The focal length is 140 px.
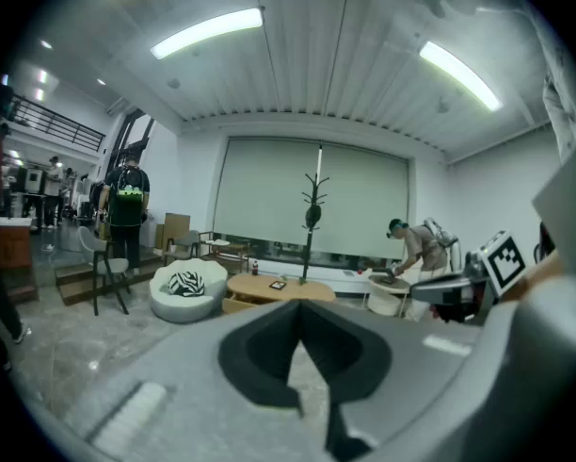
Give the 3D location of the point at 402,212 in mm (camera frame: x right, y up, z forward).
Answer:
(1968, 304, 2010)

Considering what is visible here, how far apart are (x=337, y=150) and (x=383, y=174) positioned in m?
0.897

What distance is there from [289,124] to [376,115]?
1.337 meters

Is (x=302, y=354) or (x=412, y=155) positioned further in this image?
(x=412, y=155)

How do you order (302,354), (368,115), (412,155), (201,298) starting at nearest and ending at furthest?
(302,354), (201,298), (368,115), (412,155)

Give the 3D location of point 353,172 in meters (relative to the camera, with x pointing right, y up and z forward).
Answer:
(1.060, 0.957, 2.059)

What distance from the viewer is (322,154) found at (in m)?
2.090

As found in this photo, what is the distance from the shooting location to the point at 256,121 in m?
1.869

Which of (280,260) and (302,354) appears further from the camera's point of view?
(280,260)

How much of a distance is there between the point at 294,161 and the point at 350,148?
993 millimetres

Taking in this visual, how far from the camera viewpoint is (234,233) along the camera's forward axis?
7.492 feet

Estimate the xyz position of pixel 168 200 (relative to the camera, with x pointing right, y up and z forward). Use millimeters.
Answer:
(-2181, 538, 2138)

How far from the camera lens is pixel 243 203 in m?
2.240

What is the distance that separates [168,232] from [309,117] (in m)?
3.043

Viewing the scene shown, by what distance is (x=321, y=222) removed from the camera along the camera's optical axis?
214.7 cm

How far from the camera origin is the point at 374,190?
2043mm

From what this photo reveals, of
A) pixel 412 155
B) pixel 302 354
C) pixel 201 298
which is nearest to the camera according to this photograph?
pixel 302 354

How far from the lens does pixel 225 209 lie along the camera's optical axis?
2.272m

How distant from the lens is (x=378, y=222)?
2.064 metres

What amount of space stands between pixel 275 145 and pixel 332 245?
190.1 centimetres

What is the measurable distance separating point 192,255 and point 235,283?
103.0cm

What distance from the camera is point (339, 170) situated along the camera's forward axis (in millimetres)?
2080

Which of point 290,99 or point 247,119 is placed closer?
point 290,99
